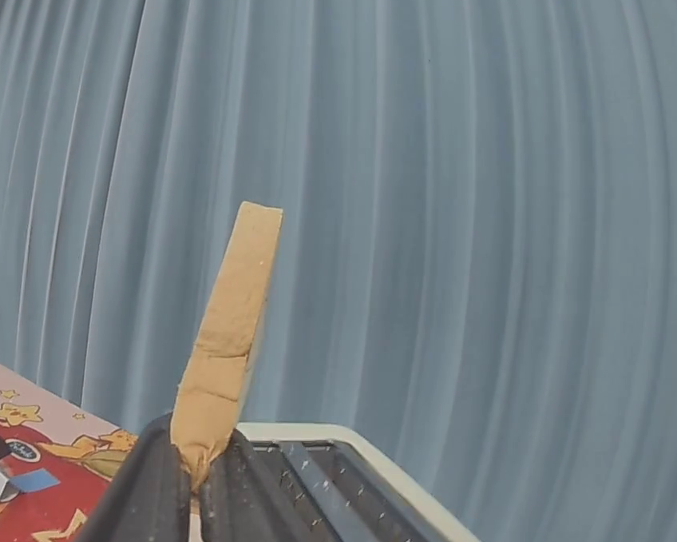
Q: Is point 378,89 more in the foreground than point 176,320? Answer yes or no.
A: Yes.
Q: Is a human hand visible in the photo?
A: No, none is visible.
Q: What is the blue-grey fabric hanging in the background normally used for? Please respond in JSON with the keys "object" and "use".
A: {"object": "curtain", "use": "covering a window or screening off an area"}
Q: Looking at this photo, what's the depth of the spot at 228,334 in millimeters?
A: 89mm.
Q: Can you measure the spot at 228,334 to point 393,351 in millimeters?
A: 890mm.
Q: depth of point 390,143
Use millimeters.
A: 960mm.
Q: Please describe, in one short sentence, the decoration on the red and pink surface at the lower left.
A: It is decorated with cartoon-style yellow stars and other colourful illustrations.
